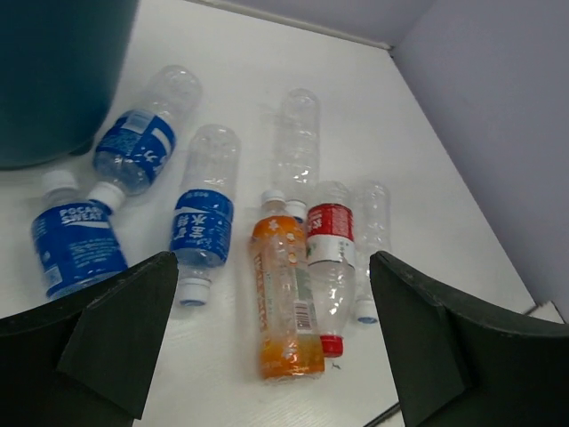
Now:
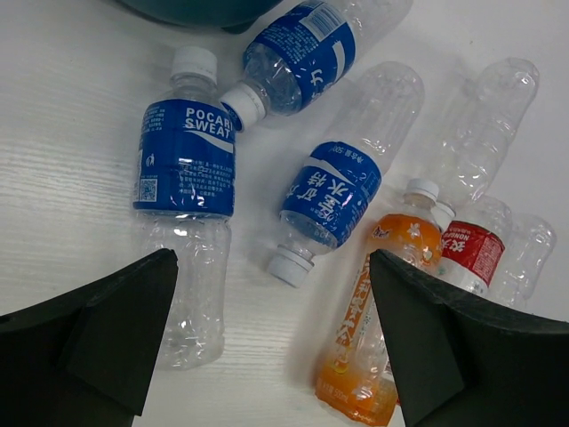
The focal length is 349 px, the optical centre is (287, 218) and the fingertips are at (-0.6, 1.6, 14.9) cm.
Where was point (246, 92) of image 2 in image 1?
[104, 185]
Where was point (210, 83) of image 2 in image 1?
[73, 190]
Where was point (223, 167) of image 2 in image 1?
[105, 239]
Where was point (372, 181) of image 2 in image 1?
[223, 205]
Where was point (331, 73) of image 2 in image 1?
[161, 149]
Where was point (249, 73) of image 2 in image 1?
[102, 173]
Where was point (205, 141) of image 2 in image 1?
[83, 226]
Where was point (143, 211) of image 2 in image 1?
[55, 294]
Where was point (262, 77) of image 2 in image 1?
[113, 172]
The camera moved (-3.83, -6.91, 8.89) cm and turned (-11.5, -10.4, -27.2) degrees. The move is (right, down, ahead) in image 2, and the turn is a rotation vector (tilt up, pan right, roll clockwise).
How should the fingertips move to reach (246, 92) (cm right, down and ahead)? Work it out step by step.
In image 1: (104, 185)
Lens distortion: small
With the camera's turn undone = (104, 185) rotated by (11.5, 10.4, 27.2) degrees = (218, 53)
Parallax in y = 53 - 92 = -39 px
Pixels from centre = 53 - 218 = -165 px
Depth = (focal length · move down - pixels from centre · move ahead) / parallax = (349 · (-6.91) - (-165) · 8.89) / (-39) = (-2411.59 - (-1466.85)) / (-39) = -944.74 / (-39) = 24.2 cm
Right of the camera = (x - centre x) · depth / focal length = (246 - 287) · 24.2 / 349 = -2.8 cm
Down from the camera = (y - centre y) · depth / focal length = (92 - 218) · 24.2 / 349 = -8.7 cm
Offset = (right, down, depth) - fingertips = (-2.8, -8.7, 24.2) - (-0.6, 1.6, 14.9) = (-2.2, -10.3, 9.3) cm
If I closed now, would that point be between the fingertips? no
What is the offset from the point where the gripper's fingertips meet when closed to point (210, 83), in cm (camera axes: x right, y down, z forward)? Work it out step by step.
In image 1: (73, 190)
Lens distortion: small
With the camera's turn undone = (73, 190) rotated by (11.5, 10.4, 27.2) degrees = (191, 45)
Parallax in y = 45 - 83 = -38 px
Pixels from centre = 45 - 218 = -173 px
Depth = (focal length · move down - pixels from centre · move ahead) / parallax = (349 · (-6.91) - (-173) · 8.89) / (-38) = (-2411.59 - (-1537.97)) / (-38) = -873.62 / (-38) = 23.0 cm
Right of the camera = (x - centre x) · depth / focal length = (210 - 287) · 23.0 / 349 = -5.1 cm
Down from the camera = (y - centre y) · depth / focal length = (83 - 218) · 23.0 / 349 = -8.9 cm
Offset = (right, down, depth) - fingertips = (-5.1, -8.9, 23.0) - (-0.6, 1.6, 14.9) = (-4.5, -10.5, 8.1) cm
If I closed now, would that point be between the fingertips? no
